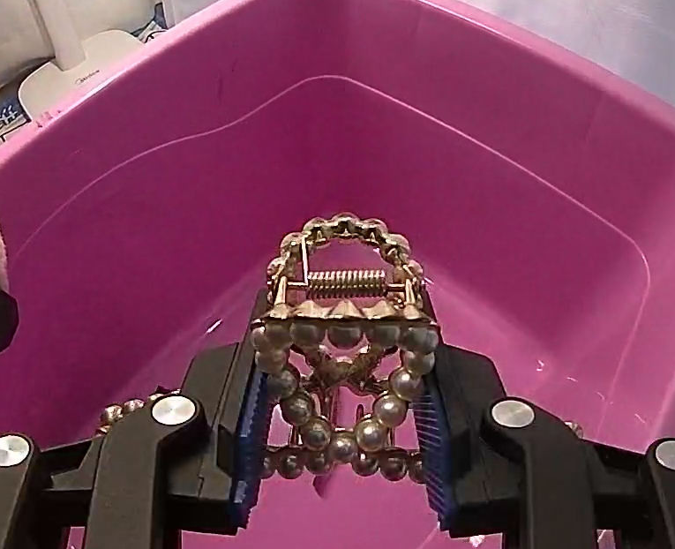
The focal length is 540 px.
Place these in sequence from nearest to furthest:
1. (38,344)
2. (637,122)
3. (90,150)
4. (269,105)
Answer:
(637,122), (90,150), (38,344), (269,105)

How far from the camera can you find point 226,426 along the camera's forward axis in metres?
0.082

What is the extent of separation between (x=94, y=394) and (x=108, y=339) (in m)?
0.043

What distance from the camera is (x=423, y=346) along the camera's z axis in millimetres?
92

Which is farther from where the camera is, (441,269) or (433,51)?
(441,269)

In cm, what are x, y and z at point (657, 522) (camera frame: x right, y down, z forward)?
(4.3, 3.6, 6.0)

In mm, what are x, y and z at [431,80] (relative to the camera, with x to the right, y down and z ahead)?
(46, -92, 246)

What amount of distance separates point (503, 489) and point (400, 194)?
0.260m

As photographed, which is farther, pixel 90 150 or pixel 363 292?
pixel 90 150

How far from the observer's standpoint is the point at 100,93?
20.5 centimetres

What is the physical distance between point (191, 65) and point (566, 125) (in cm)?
17.1

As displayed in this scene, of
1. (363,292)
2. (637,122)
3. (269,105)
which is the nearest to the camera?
(363,292)

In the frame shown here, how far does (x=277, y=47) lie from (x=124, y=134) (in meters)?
0.091

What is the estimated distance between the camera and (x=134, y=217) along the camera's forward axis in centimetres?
25.9

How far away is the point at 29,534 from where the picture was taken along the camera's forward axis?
60 millimetres

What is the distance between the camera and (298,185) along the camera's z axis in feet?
1.131

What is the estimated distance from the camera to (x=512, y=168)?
0.249 metres

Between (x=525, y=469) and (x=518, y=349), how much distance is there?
27.5 cm

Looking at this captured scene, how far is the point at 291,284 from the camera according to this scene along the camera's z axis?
0.327 ft

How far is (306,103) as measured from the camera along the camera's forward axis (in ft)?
0.974

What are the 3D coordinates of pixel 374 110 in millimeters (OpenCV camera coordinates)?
(20, -88, 284)
